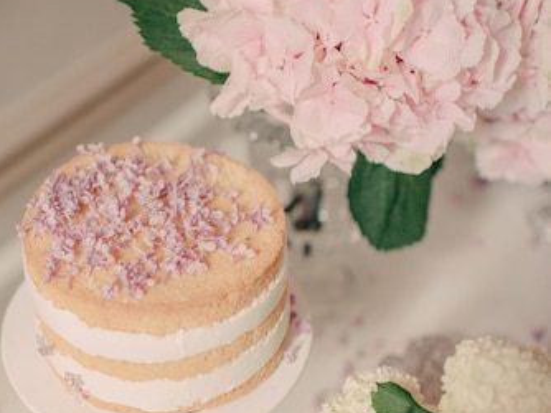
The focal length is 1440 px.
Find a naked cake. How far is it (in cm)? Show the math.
Location: (157, 276)
Endpoints: (81, 147), (230, 398)
Span in the image = sqrt((230 - 81)^2 + (398 - 147)^2) = 292 px
Actual span ≈ 19.0 cm
Distance = focal length * actual span / span in the image = 1440 * 19.0 / 292 = 93.7 cm
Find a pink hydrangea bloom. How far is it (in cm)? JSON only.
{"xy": [350, 23], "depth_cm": 88.0}
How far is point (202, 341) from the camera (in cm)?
92.1
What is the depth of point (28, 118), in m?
1.22
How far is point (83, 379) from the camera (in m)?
0.95
